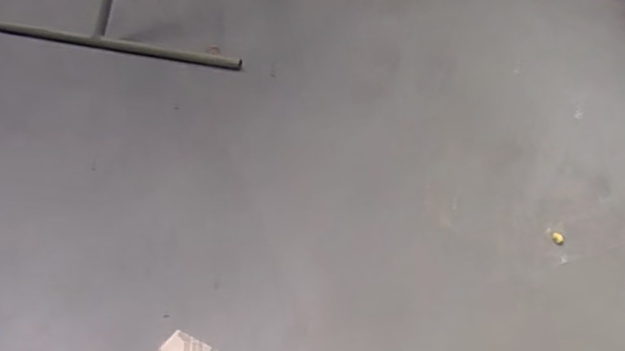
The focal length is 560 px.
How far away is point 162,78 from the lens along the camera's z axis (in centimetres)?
159.8

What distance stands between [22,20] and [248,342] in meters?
1.47

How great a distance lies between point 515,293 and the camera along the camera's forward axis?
34.85 inches

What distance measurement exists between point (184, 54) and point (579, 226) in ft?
3.67

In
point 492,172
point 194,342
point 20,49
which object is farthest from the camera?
point 20,49

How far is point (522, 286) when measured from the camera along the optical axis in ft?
2.94

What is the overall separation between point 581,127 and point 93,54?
1.34 meters

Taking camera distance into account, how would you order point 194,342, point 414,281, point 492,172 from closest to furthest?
point 194,342 → point 414,281 → point 492,172

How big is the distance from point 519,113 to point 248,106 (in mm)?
661

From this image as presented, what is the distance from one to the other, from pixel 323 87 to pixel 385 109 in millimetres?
197

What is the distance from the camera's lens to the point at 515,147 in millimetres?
1182

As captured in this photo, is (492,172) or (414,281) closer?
(414,281)

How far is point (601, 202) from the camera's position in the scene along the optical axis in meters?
1.07

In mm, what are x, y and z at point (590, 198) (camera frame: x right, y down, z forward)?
(551, 47, 1083)

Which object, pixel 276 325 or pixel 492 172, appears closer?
pixel 276 325

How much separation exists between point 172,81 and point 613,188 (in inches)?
44.42

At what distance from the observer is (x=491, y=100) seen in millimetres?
1357

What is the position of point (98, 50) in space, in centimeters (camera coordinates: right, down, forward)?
(-60.9, -35.7, 168.5)

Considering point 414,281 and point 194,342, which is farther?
point 414,281

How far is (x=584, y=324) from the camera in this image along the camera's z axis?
33.00 inches

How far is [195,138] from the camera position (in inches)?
56.84

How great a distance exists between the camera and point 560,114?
4.351ft

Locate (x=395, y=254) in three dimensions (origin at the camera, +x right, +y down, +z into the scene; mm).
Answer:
(148, 139, 969)
